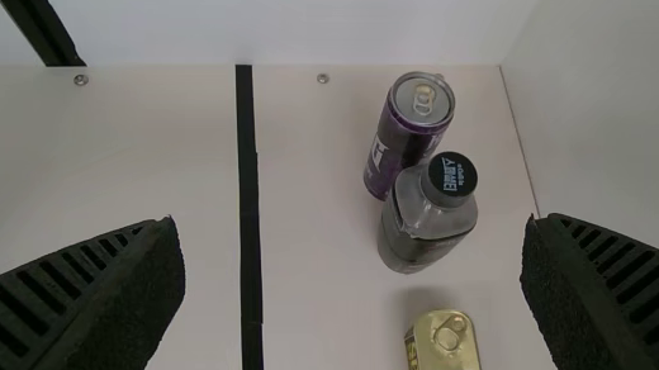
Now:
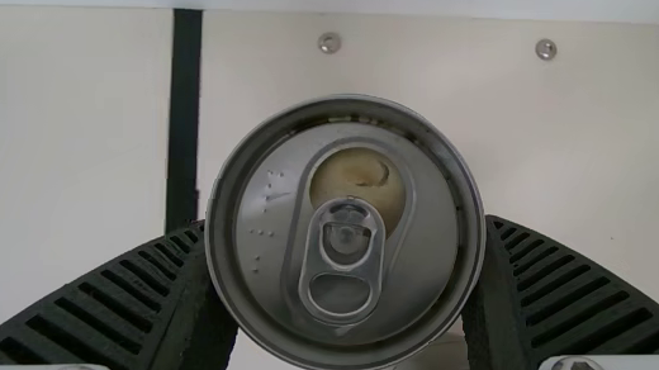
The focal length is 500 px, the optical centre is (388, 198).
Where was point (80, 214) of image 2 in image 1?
[188, 168]
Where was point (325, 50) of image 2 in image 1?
[321, 81]
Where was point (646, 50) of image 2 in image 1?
[490, 76]
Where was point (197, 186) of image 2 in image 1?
[256, 150]
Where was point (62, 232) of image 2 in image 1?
[178, 178]
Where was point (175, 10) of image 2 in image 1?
[236, 65]
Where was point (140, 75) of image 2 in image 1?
[219, 96]
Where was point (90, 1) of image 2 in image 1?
[190, 60]
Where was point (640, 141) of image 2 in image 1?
[495, 119]
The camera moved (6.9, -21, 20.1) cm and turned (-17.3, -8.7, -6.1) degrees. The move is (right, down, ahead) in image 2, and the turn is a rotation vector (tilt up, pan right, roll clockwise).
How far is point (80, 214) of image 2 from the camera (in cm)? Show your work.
In image 1: (188, 168)
Lens distortion: small
Without the rotation = (188, 168) rotated by (17.3, 8.7, 6.1) degrees = (274, -4)
Parallax in y = -4 - 214 = -218 px
Pixels from centre = -4 - 198 = -202 px
Depth = (focal length * move down - pixels from centre * move ahead) / parallax = (500 * (-21) - (-202) * 20.1) / (-218) = (-10500 - (-4060.2)) / (-218) = -6439.8 / (-218) = 29.5 cm
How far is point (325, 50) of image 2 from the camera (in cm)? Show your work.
In image 1: (321, 81)
Lens distortion: small
Without the rotation = (321, 81) rotated by (17.3, 8.7, 6.1) degrees = (417, -98)
Parallax in y = -98 - 50 = -148 px
Pixels from centre = -98 - 198 = -296 px
Depth = (focal length * move down - pixels from centre * move ahead) / parallax = (500 * (-21) - (-296) * 20.1) / (-148) = (-10500 - (-5949.6)) / (-148) = -4550.4 / (-148) = 30.7 cm
